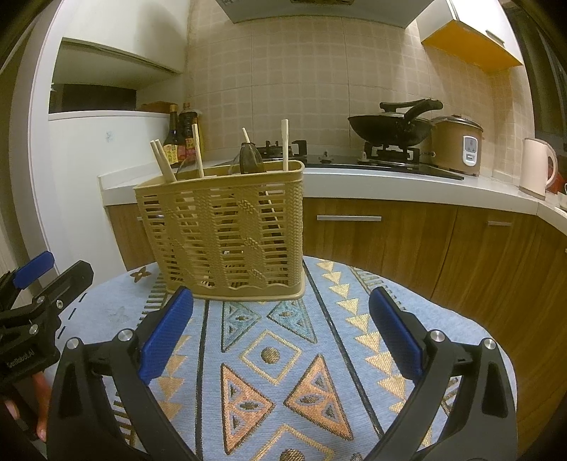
### I need the actual distance from the rice cooker at <457, 144> to the black wok at <393, 126>, not the on-screen one.
The rice cooker at <457, 144> and the black wok at <393, 126> are 39.1 cm apart.

### Am I right that the point at <263, 114> is closer to the camera than the black wok at <393, 126>, or not?
nope

### Give the depth of the rice cooker at <457, 144> relative to the camera.
The depth of the rice cooker at <457, 144> is 62.6 cm.

### Not the pixel distance, the real one: how far is the point at <192, 316> from the point at <403, 272>?
Between the point at <192, 316> and the point at <403, 272>, the distance is 51.1 cm.

